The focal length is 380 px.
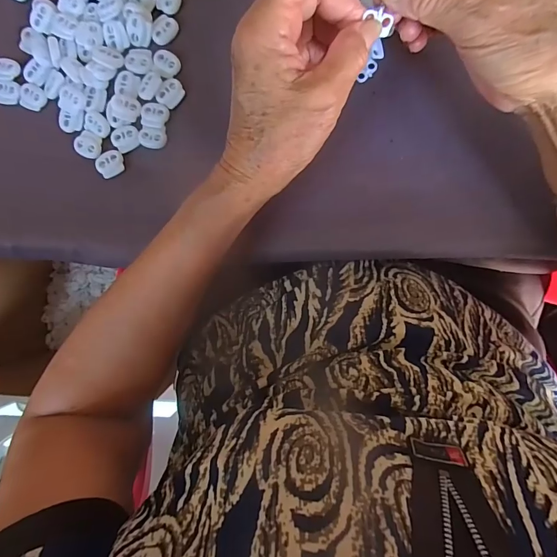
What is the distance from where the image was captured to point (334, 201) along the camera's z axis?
0.30 meters

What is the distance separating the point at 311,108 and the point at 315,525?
0.19m

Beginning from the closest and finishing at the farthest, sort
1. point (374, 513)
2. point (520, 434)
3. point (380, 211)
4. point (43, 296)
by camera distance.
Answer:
point (374, 513)
point (520, 434)
point (380, 211)
point (43, 296)

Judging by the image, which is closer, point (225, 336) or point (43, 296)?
point (225, 336)

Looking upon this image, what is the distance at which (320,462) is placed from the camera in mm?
178

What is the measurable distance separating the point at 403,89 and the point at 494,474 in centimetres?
25.1

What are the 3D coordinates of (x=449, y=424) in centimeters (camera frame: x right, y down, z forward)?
(8.9, 7.6, 20.4)

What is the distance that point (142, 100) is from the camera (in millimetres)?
292

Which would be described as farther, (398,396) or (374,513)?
(398,396)

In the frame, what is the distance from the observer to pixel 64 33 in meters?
0.29

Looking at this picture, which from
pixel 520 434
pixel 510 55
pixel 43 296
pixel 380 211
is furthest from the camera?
pixel 43 296

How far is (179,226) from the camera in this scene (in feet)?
0.77

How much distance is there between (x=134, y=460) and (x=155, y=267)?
144mm

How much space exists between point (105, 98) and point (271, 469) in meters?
0.29

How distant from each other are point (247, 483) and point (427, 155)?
0.25 metres

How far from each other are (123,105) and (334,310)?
226 mm

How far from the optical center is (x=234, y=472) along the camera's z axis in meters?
0.18

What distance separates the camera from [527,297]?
1.249ft

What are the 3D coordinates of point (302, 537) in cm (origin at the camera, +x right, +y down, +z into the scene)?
(0.9, 10.0, 15.2)

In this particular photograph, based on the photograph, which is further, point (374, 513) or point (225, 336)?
point (225, 336)

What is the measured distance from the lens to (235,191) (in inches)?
8.62

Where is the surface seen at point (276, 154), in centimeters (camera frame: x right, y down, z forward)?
(-0.1, -6.8, 20.5)

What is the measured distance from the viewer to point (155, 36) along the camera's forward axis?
0.945ft
